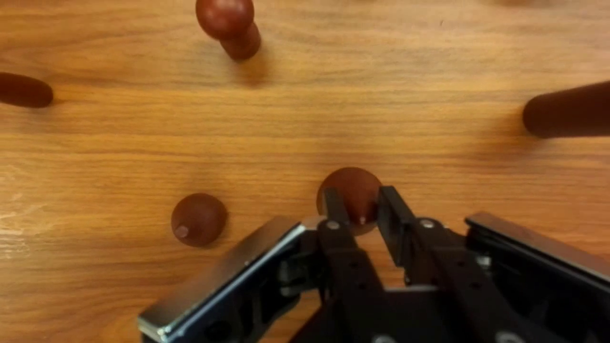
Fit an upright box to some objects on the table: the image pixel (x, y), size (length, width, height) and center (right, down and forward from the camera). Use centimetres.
- brown wooden knob: [198, 219]; [3.0, 2.4, 4.1]; [-6.3, 2.8, 21.3] cm

